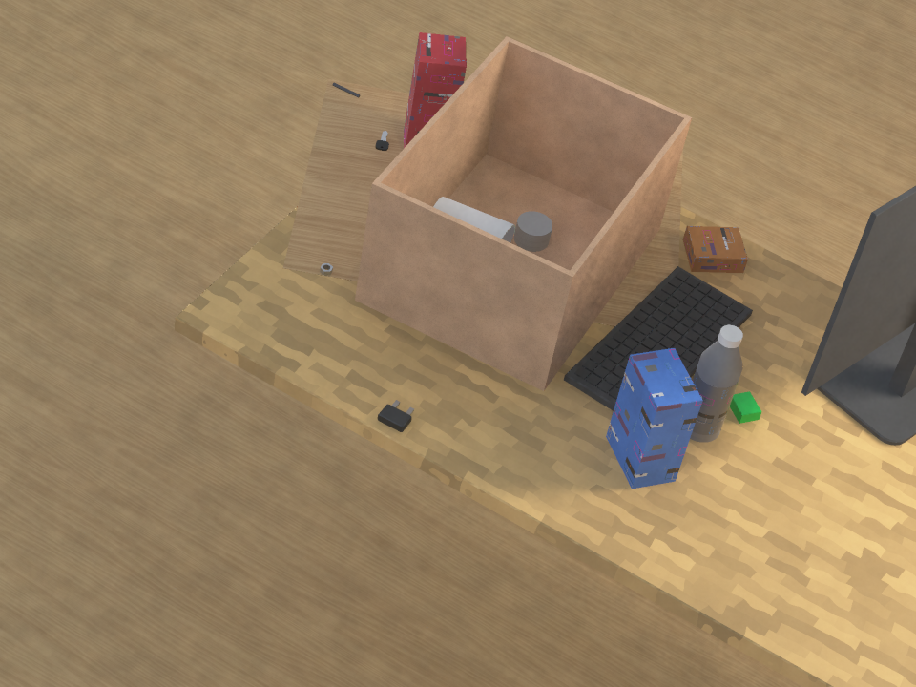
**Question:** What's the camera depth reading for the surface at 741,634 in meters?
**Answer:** 2.51 m

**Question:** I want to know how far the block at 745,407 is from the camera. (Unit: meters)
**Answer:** 2.76 m

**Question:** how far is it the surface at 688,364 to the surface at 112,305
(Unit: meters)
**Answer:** 1.30 m

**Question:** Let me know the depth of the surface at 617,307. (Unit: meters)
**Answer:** 2.89 m

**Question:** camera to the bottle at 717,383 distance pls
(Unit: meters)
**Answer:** 2.64 m

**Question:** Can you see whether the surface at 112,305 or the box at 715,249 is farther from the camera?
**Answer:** The surface at 112,305

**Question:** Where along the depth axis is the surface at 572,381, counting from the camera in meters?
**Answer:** 2.76 m

